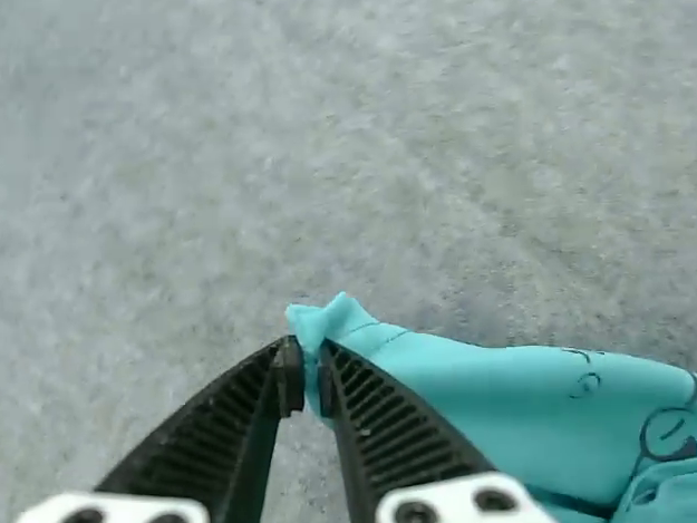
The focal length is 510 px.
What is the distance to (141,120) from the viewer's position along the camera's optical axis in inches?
10.21

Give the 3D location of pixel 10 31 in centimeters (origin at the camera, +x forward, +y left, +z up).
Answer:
(26.9, 18.4, 12.5)

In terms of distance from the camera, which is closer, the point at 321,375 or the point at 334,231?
the point at 321,375

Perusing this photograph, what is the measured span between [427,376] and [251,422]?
0.217 ft

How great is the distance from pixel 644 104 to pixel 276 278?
7.66 inches

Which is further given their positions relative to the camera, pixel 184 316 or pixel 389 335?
pixel 184 316

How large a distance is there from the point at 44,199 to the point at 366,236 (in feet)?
0.55

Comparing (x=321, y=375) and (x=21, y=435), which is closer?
(x=321, y=375)

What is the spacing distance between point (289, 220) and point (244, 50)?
3.64 inches

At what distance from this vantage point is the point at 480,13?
0.839 feet

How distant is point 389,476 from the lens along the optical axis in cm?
8.4

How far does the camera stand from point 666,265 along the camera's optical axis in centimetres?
23.7

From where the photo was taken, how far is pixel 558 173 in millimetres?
245

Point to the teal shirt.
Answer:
(525, 407)

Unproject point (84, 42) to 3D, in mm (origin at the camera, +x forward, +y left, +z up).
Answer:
(266, 141, 116)

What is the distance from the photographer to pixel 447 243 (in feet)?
0.80

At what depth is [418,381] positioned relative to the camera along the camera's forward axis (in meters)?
0.15

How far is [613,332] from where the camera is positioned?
9.23 inches
